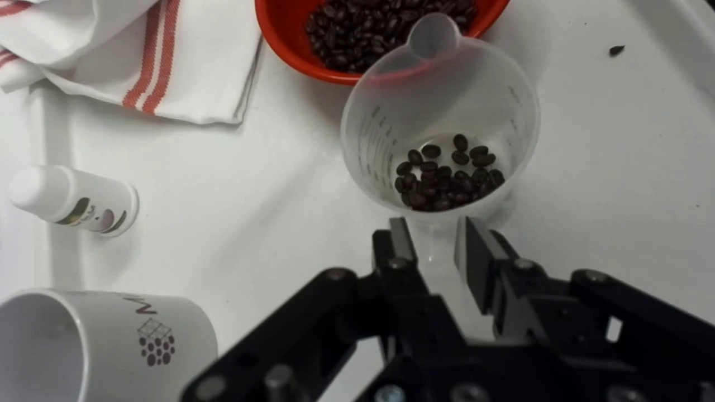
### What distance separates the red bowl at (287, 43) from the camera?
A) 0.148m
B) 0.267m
B

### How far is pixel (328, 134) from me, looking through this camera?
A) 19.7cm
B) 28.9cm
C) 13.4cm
B

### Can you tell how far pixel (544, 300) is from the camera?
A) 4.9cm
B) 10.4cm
B

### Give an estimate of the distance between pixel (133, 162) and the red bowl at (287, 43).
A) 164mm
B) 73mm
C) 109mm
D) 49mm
A

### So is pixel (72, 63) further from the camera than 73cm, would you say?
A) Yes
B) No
B

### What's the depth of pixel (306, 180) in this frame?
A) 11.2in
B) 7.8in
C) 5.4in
A

